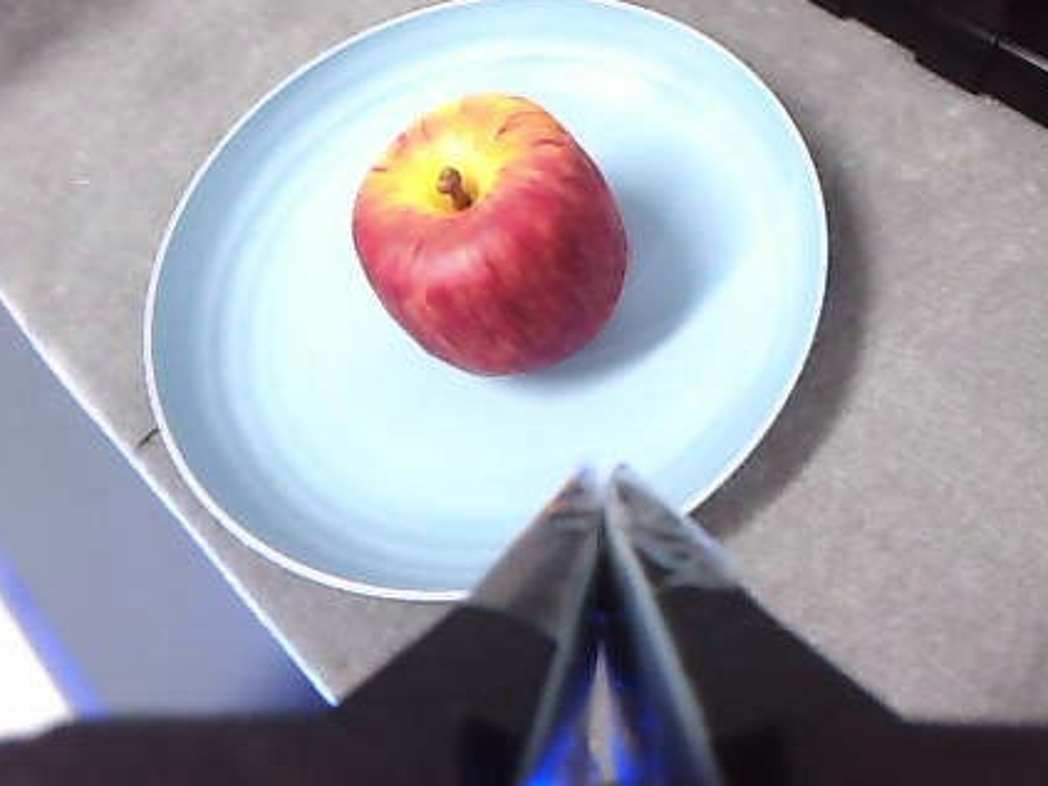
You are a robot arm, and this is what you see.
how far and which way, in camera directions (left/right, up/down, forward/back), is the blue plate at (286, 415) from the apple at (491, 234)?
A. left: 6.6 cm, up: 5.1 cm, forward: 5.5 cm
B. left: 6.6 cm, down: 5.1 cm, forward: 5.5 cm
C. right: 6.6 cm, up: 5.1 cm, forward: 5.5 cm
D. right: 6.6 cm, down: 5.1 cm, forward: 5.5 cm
B. left: 6.6 cm, down: 5.1 cm, forward: 5.5 cm
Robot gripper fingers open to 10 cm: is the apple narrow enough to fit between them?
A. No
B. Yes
B. Yes
